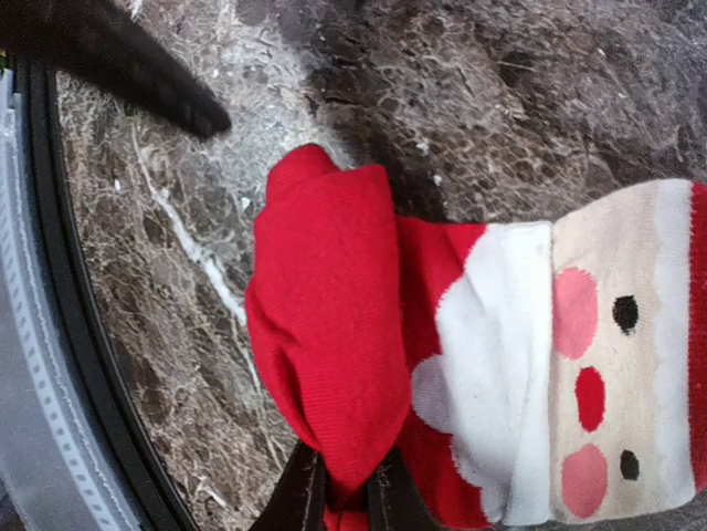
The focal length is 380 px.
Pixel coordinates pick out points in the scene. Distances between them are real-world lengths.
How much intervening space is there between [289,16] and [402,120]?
0.171 feet

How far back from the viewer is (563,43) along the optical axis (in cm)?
7.0

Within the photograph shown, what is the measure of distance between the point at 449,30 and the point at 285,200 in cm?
6.1

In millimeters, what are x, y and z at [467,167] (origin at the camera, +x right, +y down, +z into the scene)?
(29, -23, 83)

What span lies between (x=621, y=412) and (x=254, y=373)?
0.100m

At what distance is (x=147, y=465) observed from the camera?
14.5cm

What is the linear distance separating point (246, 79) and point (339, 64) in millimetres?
32

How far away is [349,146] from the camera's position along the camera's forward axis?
94mm

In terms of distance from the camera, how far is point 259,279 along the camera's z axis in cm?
7.6

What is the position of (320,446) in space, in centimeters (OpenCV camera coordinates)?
(-0.5, 3.6, 7.0)

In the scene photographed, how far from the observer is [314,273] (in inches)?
2.78

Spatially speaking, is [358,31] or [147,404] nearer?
[358,31]

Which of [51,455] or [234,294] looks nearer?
[234,294]

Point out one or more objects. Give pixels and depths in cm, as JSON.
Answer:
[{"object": "red sock", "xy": [333, 321], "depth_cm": 7.0}]

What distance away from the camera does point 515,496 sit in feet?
0.227

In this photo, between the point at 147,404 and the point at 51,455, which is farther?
the point at 51,455

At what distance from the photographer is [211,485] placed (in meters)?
0.127

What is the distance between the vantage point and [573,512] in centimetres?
6.4
